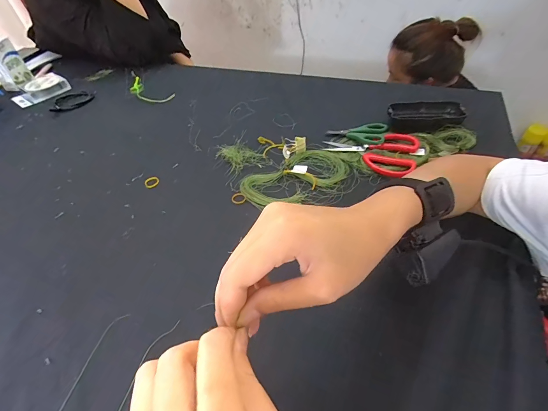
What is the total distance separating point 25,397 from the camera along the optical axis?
0.856 ft

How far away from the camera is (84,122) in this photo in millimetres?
578

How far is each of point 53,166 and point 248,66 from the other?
1106mm

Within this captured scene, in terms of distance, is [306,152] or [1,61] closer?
[306,152]

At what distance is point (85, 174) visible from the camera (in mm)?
476

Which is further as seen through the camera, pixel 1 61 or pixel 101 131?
pixel 1 61

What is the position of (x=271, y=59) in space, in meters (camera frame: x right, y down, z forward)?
(-0.013, -0.651, 1.315)

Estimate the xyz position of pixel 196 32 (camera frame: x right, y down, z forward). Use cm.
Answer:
(-35.7, -79.8, 136.1)

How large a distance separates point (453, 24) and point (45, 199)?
0.94m

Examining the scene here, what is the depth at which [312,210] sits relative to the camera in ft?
0.60

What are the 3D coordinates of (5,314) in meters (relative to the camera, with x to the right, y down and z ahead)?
(-0.288, 0.117, 0.316)

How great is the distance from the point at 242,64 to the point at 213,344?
4.811 feet

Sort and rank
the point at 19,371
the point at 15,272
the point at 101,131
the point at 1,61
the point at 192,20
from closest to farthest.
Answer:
1. the point at 19,371
2. the point at 15,272
3. the point at 101,131
4. the point at 1,61
5. the point at 192,20

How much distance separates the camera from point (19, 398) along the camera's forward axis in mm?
260

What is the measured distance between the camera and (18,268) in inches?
13.94

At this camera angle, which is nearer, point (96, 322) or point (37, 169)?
point (96, 322)

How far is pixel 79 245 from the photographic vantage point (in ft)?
1.23

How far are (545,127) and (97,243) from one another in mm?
1550

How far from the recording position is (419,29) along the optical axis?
2.523 feet

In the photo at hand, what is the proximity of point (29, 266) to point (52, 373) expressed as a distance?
14.6 cm

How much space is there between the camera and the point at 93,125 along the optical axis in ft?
1.87

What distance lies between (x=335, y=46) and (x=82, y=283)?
4.211 feet

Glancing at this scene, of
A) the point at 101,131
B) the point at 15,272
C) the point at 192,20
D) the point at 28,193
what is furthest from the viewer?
the point at 192,20
